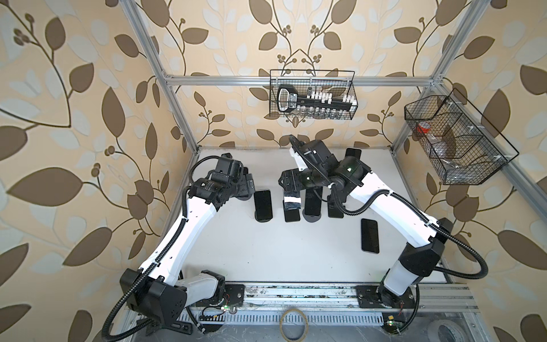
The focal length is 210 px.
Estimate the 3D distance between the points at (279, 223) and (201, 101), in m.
0.703
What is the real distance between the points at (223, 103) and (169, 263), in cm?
81.7
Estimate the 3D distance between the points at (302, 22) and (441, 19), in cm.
51.1
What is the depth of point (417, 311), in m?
0.700
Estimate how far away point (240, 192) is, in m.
0.690
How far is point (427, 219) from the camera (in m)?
0.429
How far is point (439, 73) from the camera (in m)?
0.891
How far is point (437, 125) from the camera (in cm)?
88.5
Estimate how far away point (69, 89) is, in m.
0.545
